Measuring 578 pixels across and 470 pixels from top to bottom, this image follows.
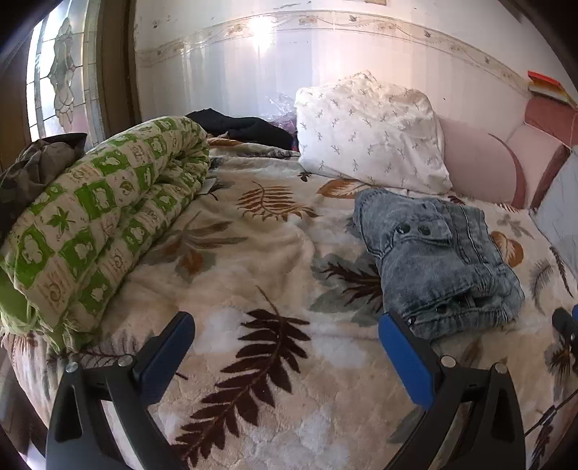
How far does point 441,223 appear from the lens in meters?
0.187

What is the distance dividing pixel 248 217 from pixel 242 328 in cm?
19.3

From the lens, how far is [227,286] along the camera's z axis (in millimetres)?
213

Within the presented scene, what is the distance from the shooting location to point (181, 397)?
0.429 feet

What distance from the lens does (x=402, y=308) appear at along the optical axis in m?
0.155

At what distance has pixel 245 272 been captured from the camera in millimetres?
241

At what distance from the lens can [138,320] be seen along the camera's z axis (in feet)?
0.597

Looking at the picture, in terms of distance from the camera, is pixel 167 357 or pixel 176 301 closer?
pixel 167 357

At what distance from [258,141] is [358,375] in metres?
0.552

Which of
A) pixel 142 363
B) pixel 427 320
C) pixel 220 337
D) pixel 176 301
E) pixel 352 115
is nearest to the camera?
pixel 142 363

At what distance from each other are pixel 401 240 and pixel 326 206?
0.202 m

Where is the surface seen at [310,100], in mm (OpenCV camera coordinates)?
(66, -382, 480)

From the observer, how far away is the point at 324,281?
0.242 m

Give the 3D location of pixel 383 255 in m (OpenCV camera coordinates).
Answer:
(0.099, 0.006, 0.209)

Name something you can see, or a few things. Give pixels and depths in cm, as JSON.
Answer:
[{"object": "white pillow", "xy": [368, 129], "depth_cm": 41.8}, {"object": "leafy blanket", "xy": [253, 253], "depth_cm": 27.3}, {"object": "folded pants", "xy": [437, 261], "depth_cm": 15.9}]

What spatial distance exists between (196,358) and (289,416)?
0.090m

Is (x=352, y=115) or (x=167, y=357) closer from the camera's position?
(x=167, y=357)

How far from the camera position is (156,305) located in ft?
0.651
